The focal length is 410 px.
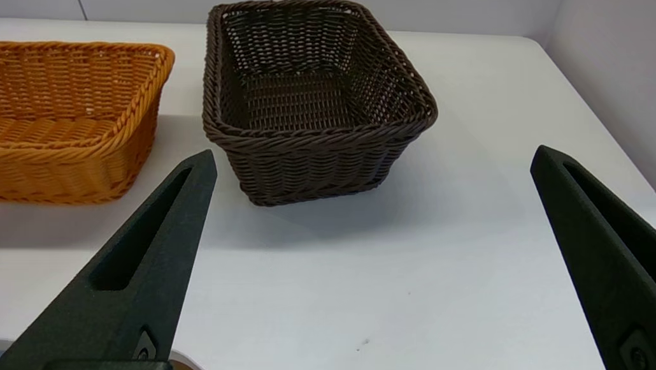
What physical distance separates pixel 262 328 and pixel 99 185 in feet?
0.654

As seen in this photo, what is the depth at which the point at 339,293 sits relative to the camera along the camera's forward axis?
0.316 metres

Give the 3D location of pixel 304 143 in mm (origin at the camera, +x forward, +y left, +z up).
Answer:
(313, 18, 32)

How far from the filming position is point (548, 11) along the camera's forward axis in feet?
2.224

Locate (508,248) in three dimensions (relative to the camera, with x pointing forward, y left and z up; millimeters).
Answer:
(352, -156, -55)

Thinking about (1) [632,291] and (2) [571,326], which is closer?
(1) [632,291]

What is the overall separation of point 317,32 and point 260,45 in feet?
0.257

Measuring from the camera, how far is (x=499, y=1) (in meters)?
0.670

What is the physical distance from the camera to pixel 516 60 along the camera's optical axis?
2.141 ft

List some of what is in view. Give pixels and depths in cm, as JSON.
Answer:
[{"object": "orange-tan basket", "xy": [34, 115], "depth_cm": 47.9}, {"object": "dark brown basket", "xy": [315, 96], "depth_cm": 53.5}]

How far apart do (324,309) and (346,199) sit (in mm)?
123

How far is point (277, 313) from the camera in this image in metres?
0.302

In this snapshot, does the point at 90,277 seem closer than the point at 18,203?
Yes

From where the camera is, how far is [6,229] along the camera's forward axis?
0.365 metres

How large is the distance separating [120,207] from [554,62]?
2.162 feet

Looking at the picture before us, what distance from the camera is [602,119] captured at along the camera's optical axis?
0.552 m

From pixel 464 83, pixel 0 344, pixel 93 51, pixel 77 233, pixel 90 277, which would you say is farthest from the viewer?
pixel 464 83

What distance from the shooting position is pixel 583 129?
1.647 ft
